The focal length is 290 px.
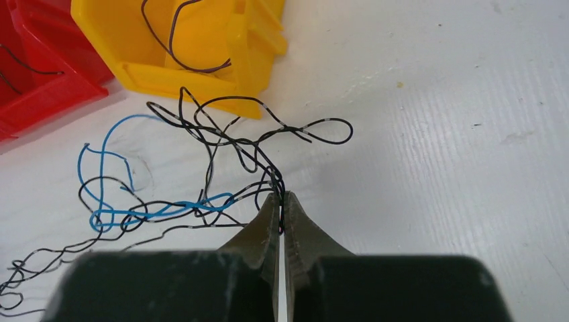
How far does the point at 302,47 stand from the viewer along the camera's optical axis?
220mm

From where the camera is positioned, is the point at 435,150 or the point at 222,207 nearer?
the point at 435,150

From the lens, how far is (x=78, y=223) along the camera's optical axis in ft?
0.987

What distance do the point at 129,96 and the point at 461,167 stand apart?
0.931 feet

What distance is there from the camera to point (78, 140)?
29.3 cm

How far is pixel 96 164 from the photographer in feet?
0.946

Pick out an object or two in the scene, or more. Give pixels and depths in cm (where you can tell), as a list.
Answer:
- yellow bin (168,74): 20.5 cm
- blue wire (161,211)

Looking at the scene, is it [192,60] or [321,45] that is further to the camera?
[192,60]

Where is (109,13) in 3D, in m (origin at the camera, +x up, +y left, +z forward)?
(0.100, 0.118, 0.197)

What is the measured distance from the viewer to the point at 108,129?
0.922ft

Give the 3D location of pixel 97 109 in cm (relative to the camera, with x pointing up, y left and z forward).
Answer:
(5.0, 18.2, 28.3)

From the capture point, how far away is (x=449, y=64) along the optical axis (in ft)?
0.631

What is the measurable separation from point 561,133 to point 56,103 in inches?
15.02

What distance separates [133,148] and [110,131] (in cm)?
3.2

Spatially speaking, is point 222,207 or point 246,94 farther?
point 222,207

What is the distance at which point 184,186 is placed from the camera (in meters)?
0.260

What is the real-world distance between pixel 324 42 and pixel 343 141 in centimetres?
7.5

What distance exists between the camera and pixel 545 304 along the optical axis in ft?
0.612
